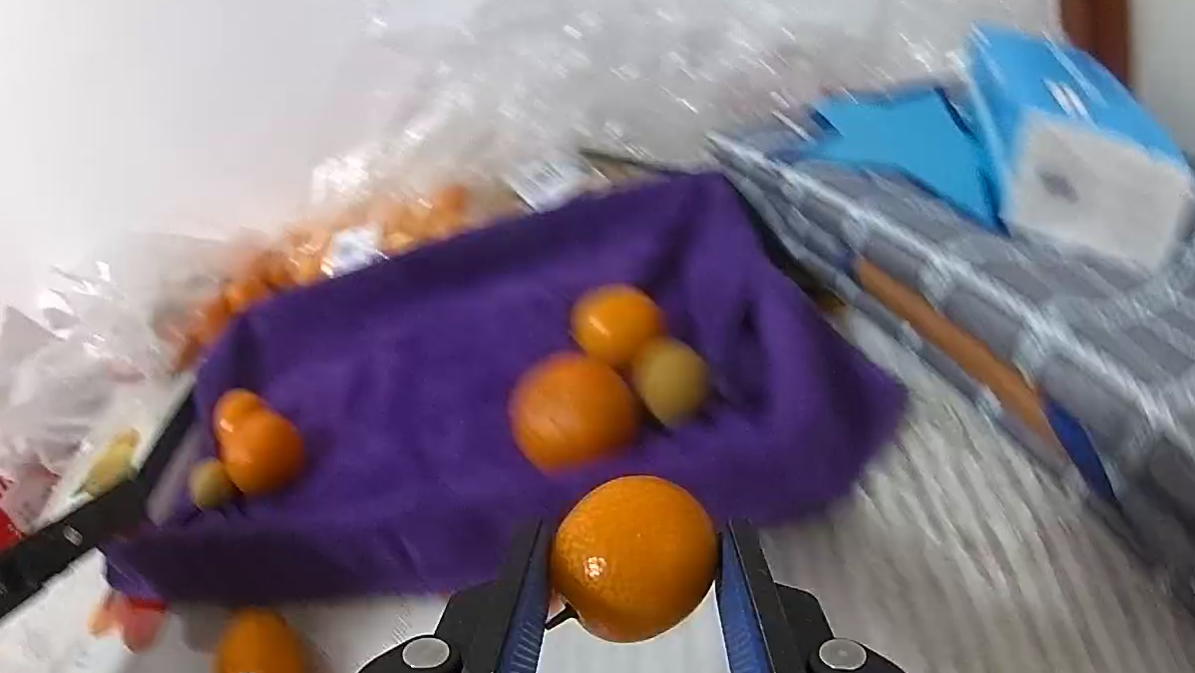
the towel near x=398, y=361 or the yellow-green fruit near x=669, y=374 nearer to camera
yellow-green fruit

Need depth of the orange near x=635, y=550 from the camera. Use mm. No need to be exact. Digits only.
104

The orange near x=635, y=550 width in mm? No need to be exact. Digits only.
30

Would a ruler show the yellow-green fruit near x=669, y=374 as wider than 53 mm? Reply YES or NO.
NO.

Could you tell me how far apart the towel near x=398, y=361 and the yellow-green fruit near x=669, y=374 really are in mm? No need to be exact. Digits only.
167

